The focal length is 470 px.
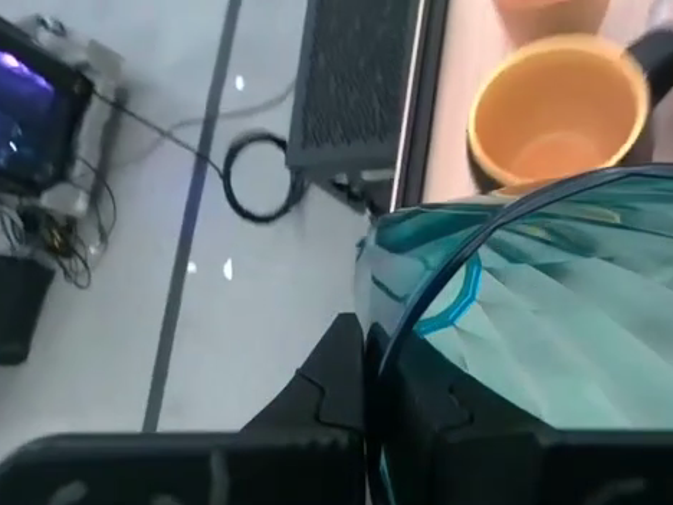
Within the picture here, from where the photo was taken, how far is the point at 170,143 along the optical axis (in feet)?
6.193

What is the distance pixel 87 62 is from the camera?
1962 mm

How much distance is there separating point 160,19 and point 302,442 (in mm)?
2469

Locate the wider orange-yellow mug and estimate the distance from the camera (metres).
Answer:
(557,112), 0.271 metres

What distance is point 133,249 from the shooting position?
1859 mm

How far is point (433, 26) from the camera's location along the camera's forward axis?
44.6 centimetres

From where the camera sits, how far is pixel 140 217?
1880 millimetres

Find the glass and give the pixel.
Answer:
[609, 311]

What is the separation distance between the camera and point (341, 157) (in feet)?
2.690

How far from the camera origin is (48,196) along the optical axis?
1.828m

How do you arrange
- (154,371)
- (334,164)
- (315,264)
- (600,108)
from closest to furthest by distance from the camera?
(600,108), (334,164), (315,264), (154,371)

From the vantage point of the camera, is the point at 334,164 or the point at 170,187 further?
the point at 170,187

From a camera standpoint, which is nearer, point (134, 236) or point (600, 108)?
point (600, 108)

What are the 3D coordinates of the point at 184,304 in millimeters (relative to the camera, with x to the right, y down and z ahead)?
(-558, 191, 1690)

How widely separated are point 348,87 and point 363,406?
0.839 metres

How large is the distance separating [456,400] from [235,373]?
1554mm

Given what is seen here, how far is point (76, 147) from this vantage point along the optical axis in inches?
76.23

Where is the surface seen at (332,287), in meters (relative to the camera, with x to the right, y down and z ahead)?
(-0.013, 0.107, 1.435)

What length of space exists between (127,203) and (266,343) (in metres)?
0.933
